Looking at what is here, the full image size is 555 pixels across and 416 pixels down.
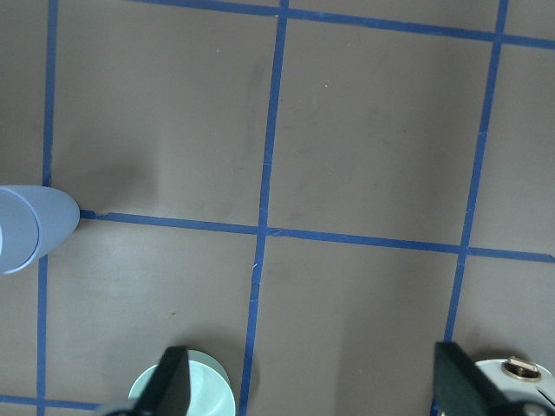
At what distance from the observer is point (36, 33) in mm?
426

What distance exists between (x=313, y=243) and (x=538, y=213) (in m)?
0.263

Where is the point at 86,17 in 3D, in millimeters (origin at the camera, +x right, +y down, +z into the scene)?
(-204, -203, 424)

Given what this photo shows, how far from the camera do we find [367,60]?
436 mm

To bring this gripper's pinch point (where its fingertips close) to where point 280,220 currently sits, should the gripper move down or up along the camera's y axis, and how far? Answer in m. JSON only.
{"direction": "up", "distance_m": 0.045}

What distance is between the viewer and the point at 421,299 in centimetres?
47.8

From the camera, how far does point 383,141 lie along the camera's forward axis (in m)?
0.450

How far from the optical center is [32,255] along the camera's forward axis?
0.358 meters

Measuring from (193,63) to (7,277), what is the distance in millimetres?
326

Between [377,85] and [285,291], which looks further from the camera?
[285,291]

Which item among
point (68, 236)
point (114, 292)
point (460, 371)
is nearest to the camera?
point (460, 371)

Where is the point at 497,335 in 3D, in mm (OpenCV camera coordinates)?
(265, 154, 487)

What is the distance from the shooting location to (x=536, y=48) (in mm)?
438

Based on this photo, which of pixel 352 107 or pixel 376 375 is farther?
pixel 376 375

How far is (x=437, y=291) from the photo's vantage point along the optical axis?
477 mm

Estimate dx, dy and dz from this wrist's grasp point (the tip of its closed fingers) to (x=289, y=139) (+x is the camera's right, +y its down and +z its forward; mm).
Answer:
(0, -135, 287)

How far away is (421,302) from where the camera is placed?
479 mm

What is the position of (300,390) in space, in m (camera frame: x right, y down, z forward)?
(0.027, 0.222, 0.494)

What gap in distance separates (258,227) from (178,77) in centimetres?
18.7

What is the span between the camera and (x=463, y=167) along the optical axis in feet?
1.496

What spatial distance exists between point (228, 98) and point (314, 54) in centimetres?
10.4

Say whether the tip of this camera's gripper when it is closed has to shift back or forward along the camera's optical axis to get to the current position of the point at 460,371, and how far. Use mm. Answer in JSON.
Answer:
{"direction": "back", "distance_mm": 37}

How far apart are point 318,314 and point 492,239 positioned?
0.221 metres

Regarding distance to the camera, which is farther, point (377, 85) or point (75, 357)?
point (75, 357)

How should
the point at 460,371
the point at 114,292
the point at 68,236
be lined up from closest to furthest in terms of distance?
1. the point at 460,371
2. the point at 68,236
3. the point at 114,292

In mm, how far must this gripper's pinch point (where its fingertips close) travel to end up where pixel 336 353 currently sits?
352
